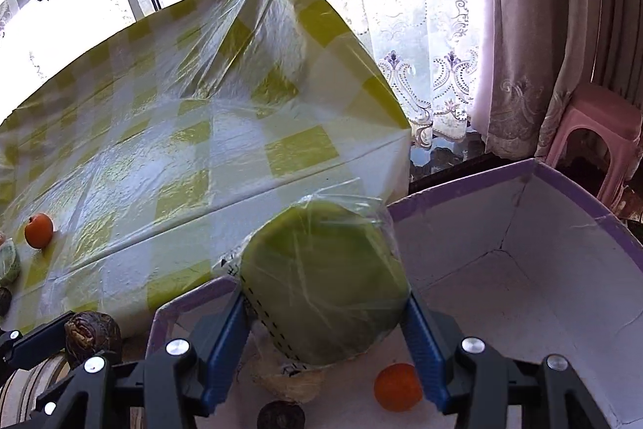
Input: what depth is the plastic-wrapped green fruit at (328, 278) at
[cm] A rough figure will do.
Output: 10 centimeters.
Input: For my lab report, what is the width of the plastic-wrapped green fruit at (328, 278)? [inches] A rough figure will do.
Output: 2 inches.
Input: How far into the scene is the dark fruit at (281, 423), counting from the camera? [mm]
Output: 187 millimeters.
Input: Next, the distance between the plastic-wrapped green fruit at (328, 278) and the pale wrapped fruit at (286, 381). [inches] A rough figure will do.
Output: 6 inches.
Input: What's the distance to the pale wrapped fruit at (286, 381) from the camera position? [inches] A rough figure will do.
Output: 8 inches.
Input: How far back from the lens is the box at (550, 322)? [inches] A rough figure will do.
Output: 8 inches.
